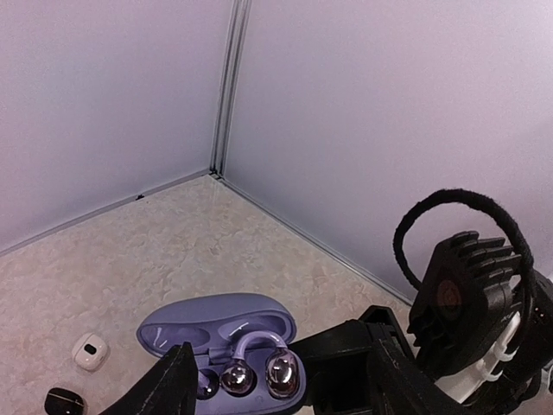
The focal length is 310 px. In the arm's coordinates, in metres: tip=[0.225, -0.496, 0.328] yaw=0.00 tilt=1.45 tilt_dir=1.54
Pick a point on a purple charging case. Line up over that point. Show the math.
Purple charging case: pixel (212, 322)
Going straight down, the gripper lands at: (278, 364)
Gap right in the picture: about -0.025 m
Gap up in the picture: about 0.013 m
Picture right, in the arm's axes = (cos(yaw), sin(yaw)) = (cos(0.00), sin(0.00)) = (1.000, 0.000)
Picture up, in the arm's axes = (-sin(yaw), cos(yaw)) = (0.000, 1.000)
Move = gap right * picture right + gap up * picture up = -0.025 * (1.000, 0.000) + 0.013 * (0.000, 1.000) = (-0.025, 0.013) m
New position = tip + move = (0.225, -0.496) + (-0.025, 0.013) = (0.200, -0.483) m
Distance to move = sqrt((-0.025)^2 + 0.013^2) = 0.028 m
Lined up before the move (within 0.02 m)? 0.028 >= 0.02, so no
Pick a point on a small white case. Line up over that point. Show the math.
Small white case: pixel (89, 354)
Going straight down, the gripper lands at: (278, 364)
Gap right in the picture: about -0.201 m
Gap up in the picture: about 0.115 m
Picture right, in the arm's axes = (cos(yaw), sin(yaw)) = (cos(0.00), sin(0.00)) = (1.000, 0.000)
Picture up, in the arm's axes = (-sin(yaw), cos(yaw)) = (0.000, 1.000)
Move = gap right * picture right + gap up * picture up = -0.201 * (1.000, 0.000) + 0.115 * (0.000, 1.000) = (-0.201, 0.115) m
New position = tip + move = (0.225, -0.496) + (-0.201, 0.115) = (0.024, -0.381) m
Distance to move = sqrt((-0.201)^2 + 0.115^2) = 0.232 m
Lined up before the move (within 0.02 m)? 0.232 >= 0.02, so no
